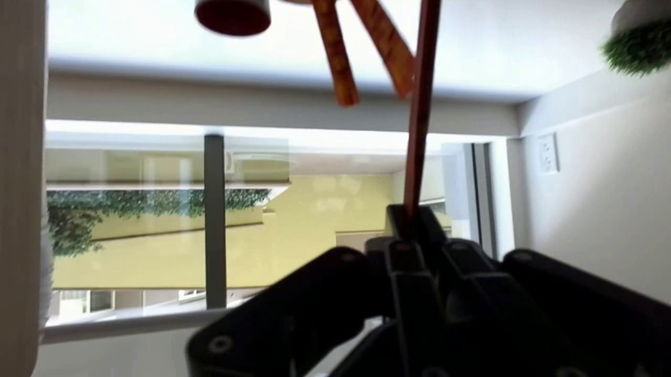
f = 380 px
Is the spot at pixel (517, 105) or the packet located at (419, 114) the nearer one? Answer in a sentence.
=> Weighing the spot at pixel (517, 105) against the packet located at (419, 114) for camera distance, the nearer is the packet located at (419, 114).
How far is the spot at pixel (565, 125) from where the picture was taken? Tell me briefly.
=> The spot at pixel (565, 125) sits 109.4 centimeters from the camera.
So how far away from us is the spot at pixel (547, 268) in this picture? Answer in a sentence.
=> Seen from the camera, the spot at pixel (547, 268) lies at a depth of 11.4 centimeters.
